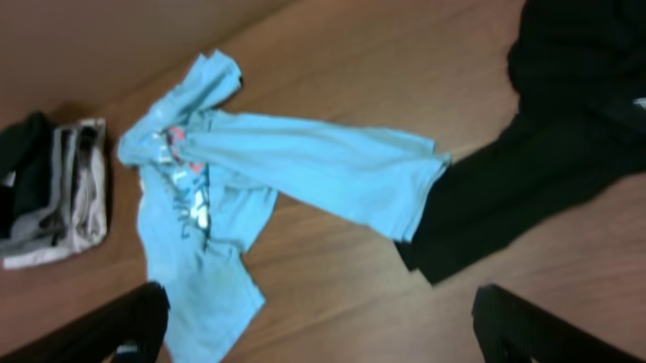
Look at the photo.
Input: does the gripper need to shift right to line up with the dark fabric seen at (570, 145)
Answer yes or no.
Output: yes
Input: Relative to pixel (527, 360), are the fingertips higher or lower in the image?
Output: The fingertips are higher in the image.
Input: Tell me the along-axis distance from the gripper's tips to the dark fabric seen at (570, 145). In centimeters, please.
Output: Counting only the direction the gripper points, the dark fabric seen at (570, 145) is ahead of the jaw tips by 29.1 centimeters.
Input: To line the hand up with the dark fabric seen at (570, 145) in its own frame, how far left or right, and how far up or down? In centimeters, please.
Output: The in-plane displacement from the gripper axis to the dark fabric seen at (570, 145) amounts to 29.0 centimeters right and 4.9 centimeters down.
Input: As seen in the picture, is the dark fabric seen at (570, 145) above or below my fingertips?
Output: The dark fabric seen at (570, 145) appears above the fingertips in the picture.
